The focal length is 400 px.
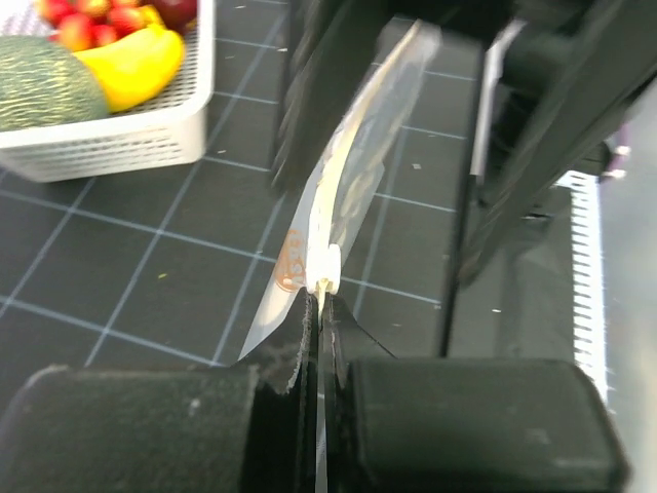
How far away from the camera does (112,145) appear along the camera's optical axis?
389 mm

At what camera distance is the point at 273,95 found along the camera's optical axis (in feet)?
1.66

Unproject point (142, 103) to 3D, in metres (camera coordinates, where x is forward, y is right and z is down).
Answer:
(0.490, -0.230, -0.178)

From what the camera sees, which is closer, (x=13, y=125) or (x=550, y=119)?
(x=550, y=119)

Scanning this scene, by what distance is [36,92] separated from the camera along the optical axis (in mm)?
351

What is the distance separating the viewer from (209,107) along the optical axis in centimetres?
49.9

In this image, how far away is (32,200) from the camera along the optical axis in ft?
1.43

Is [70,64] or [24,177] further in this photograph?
[24,177]

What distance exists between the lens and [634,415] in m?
0.32

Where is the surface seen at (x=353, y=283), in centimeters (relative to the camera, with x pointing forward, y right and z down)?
(37.9, 2.3, 3.3)

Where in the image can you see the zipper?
[324,211]

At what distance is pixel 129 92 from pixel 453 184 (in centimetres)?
37.6

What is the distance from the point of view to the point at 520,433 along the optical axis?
31 millimetres

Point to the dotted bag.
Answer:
[361,169]

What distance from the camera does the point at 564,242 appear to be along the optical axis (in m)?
0.39

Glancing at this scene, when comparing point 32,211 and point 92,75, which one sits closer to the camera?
point 92,75

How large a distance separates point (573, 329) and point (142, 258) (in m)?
0.41

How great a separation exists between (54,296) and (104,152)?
0.15 m

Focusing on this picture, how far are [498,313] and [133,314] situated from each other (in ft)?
1.09
